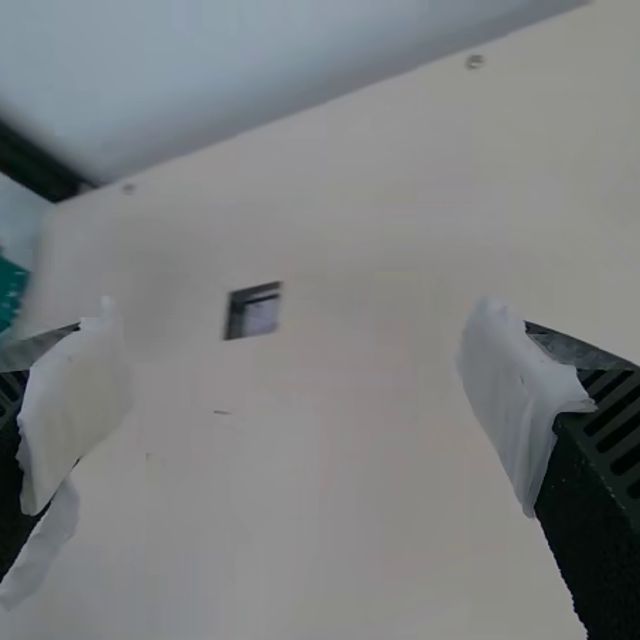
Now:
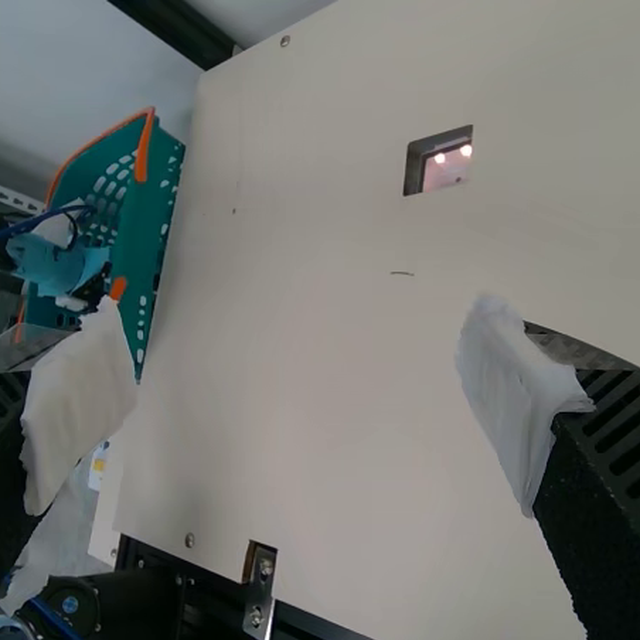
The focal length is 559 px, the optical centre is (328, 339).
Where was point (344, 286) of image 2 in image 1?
[172, 422]
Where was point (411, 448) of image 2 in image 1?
[228, 582]
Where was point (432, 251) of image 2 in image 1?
[248, 391]
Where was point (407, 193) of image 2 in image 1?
[226, 338]
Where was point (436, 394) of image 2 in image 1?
[251, 528]
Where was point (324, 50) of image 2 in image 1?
[162, 200]
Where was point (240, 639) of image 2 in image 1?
out of view
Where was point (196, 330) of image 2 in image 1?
hidden
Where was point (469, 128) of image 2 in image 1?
[280, 283]
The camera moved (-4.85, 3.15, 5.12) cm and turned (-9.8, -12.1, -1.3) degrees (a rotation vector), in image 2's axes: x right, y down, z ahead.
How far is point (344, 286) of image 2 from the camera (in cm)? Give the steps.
Match in image 1: (172, 422)
Lens distortion: small
With the camera's turn undone = (172, 422) rotated by (9.8, 12.1, 1.3) degrees = (294, 322)
Disparity in x = 294 − 344 = -50 px
Pixels from centre = 294 − 328 = -34 px
Depth = (focal length × move right − pixels from centre × move ahead) ÷ disparity = (559 × (-4.85) − (-34) × 5.12) ÷ (-50) = (-2711.15 − (-174.08)) ÷ (-50) = -2537.07 ÷ (-50) = 50.7 cm
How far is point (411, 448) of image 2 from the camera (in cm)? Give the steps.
Match in image 1: (228, 582)
Lens distortion: small
With the camera's turn undone = (228, 582) rotated by (9.8, 12.1, 1.3) degrees = (346, 471)
Disparity in x = 346 − 411 = -65 px
Pixels from centre = 346 − 328 = 18 px
Depth = (focal length × move right − pixels from centre × move ahead) ÷ disparity = (559 × (-4.85) − 18 × 5.12) ÷ (-65) = (-2711.15 − 92.16) ÷ (-65) = -2803.31 ÷ (-65) = 43.1 cm
